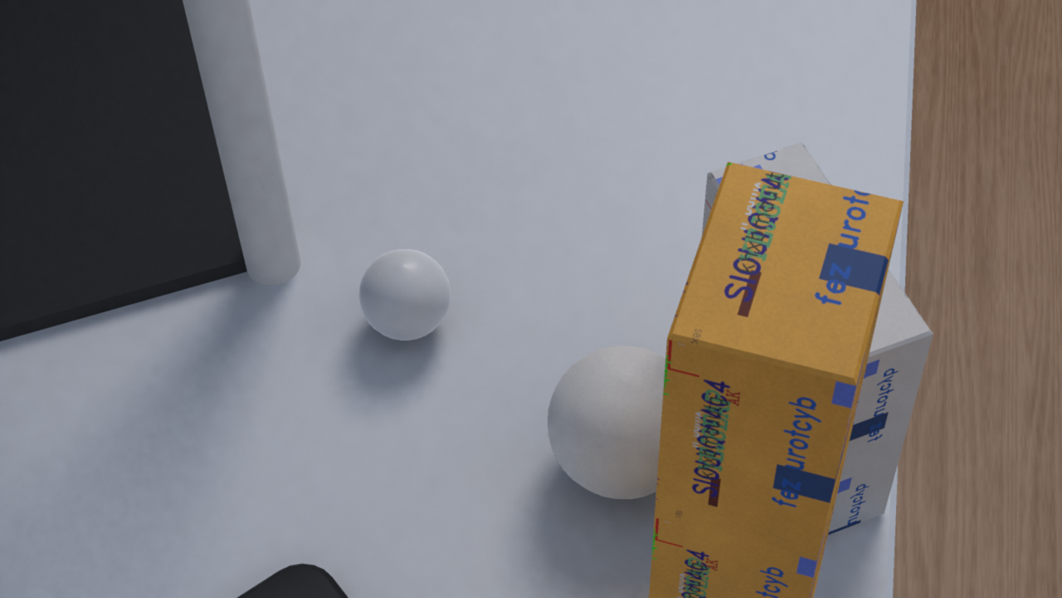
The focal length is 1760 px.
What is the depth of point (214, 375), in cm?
53.1
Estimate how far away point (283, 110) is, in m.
0.598
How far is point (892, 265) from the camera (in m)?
0.552
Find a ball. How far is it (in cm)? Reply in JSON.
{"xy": [404, 294], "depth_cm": 51.7}
